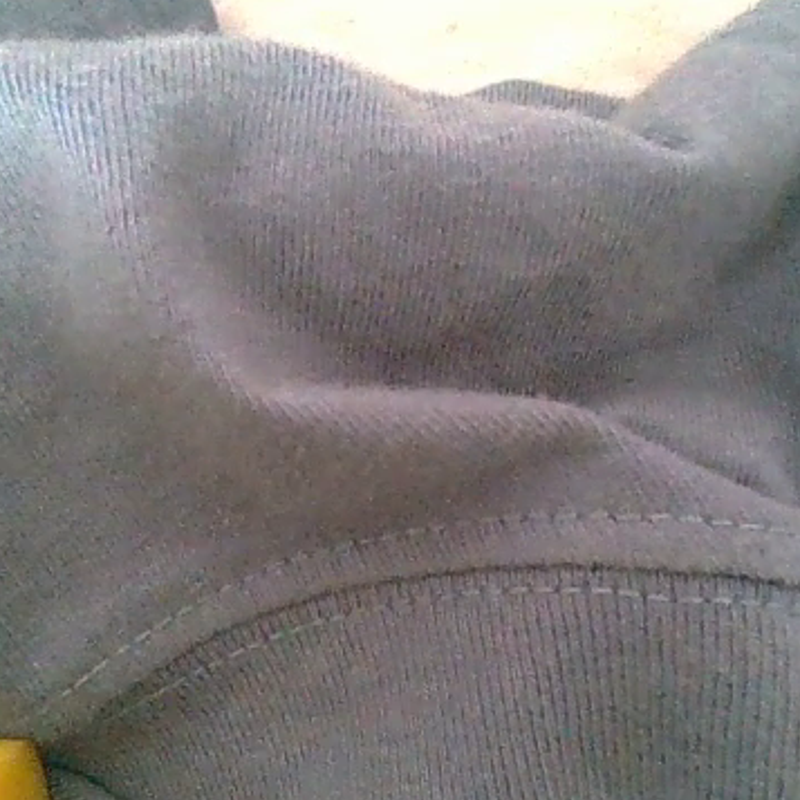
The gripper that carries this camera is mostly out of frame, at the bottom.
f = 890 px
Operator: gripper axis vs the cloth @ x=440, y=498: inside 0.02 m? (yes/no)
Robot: No.
